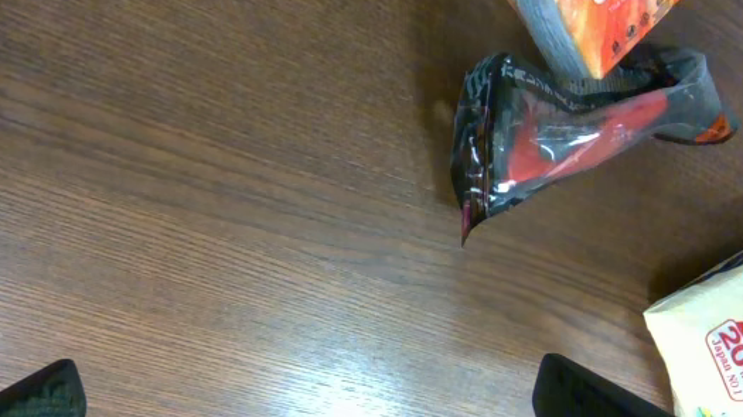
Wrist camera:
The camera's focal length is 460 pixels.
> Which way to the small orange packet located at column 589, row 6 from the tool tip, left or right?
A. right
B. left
A
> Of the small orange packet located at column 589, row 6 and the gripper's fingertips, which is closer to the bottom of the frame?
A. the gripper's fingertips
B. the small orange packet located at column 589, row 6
A
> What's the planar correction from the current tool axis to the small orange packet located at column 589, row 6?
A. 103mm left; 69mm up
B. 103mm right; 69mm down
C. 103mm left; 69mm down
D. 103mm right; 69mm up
D
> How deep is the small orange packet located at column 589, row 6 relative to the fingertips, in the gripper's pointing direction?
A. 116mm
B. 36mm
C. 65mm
A
